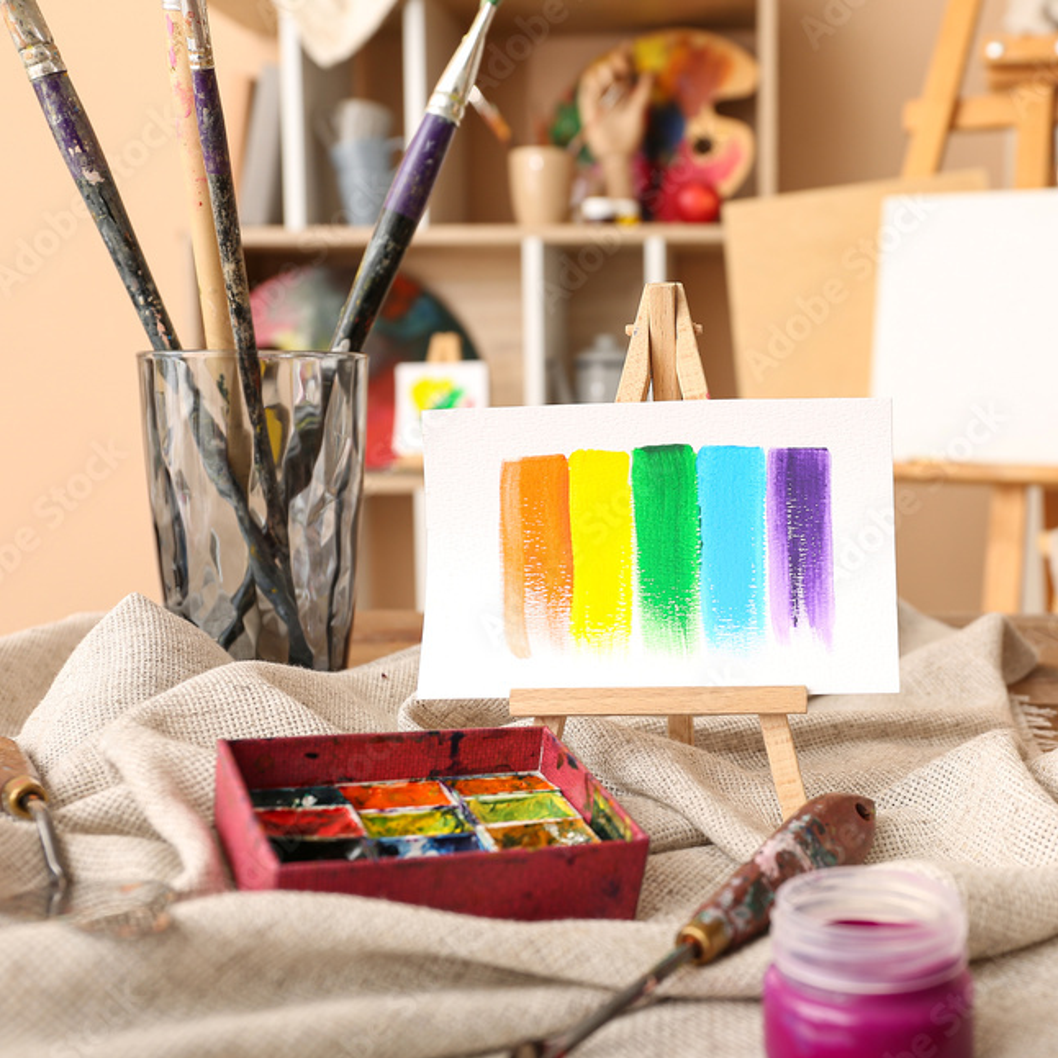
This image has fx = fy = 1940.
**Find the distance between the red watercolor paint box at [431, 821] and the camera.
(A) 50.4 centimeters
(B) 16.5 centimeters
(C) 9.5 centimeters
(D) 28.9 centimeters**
(A) 50.4 centimeters

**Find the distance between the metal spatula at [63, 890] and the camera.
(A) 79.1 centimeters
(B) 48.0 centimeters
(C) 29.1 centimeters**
(B) 48.0 centimeters

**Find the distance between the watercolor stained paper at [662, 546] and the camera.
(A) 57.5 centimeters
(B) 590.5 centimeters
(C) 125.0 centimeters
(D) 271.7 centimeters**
(A) 57.5 centimeters

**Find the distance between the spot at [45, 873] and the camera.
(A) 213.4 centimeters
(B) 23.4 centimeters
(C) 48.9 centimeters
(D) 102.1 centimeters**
(C) 48.9 centimeters

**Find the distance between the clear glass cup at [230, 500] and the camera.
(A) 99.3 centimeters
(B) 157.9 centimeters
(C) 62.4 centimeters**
(C) 62.4 centimeters

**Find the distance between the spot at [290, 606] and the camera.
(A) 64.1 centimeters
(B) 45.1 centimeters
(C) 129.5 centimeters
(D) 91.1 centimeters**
(A) 64.1 centimeters

